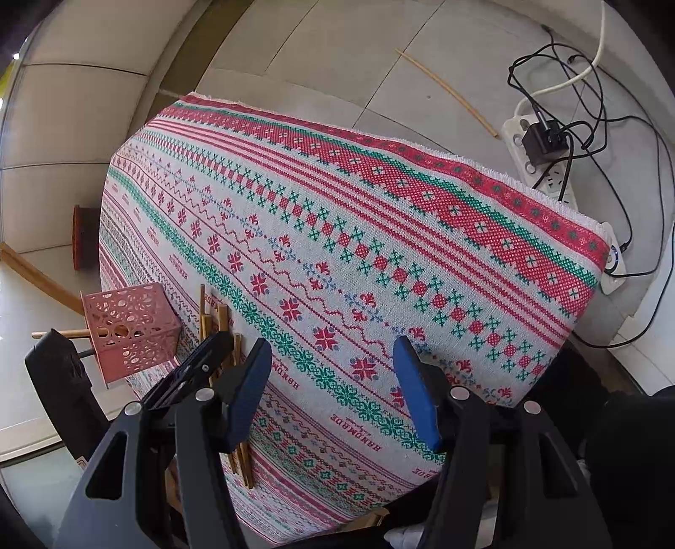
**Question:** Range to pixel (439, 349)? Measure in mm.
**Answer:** 122 mm.

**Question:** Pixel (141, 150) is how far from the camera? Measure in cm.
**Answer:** 26.6 cm.

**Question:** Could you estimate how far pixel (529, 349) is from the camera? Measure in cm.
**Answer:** 9.9 cm.

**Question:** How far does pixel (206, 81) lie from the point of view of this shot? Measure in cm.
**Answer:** 55.7 cm.

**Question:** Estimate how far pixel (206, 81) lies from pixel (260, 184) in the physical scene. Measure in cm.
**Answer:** 75.8 cm.

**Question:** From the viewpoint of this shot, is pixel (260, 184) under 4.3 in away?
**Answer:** No.

